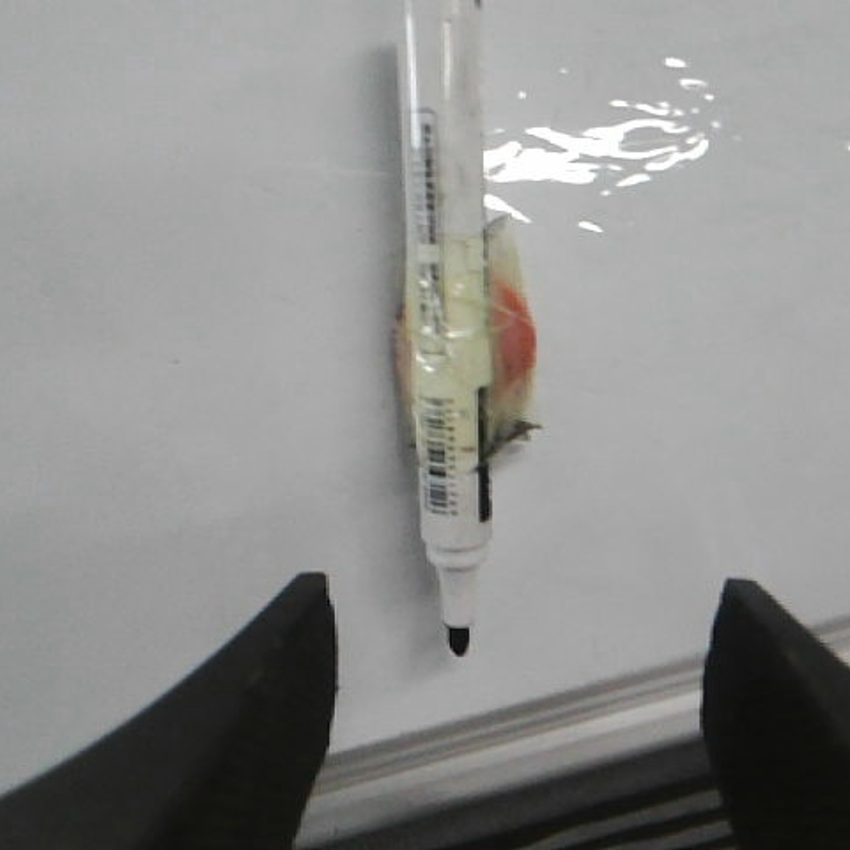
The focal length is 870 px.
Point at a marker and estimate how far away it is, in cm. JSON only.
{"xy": [445, 248], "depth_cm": 16.5}
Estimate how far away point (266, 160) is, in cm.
18.0
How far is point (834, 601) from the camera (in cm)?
22.5
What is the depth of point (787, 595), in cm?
22.3
